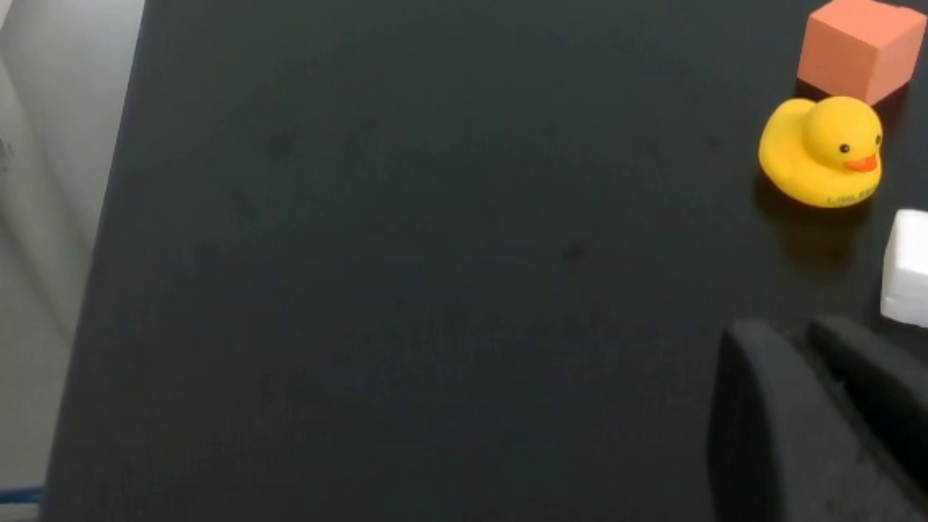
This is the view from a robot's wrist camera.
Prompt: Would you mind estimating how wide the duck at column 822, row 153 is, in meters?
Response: 0.051 meters

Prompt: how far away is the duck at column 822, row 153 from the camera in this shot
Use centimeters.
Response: 43.1 centimeters

